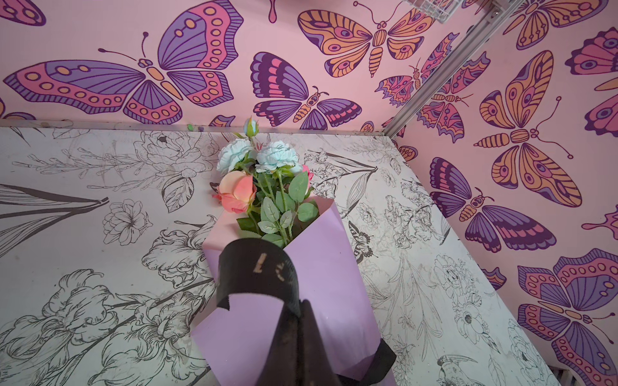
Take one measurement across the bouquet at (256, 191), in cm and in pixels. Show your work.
Actual size ≈ 13.5 cm
Edge pixels: (234, 212), (297, 154)
Size in the image = √((297 - 234)² + (212 - 154)²) = 86 px
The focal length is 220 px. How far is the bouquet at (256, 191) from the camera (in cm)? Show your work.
Depth = focal length · actual size / size in the image = 220 · 13.5 / 86 = 34.5 cm
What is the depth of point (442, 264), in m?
0.528
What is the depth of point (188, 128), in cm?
45.2
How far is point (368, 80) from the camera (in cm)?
57.6
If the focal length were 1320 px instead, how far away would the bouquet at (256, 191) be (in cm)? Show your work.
Depth = focal length · actual size / size in the image = 1320 · 13.5 / 86 = 207.2 cm
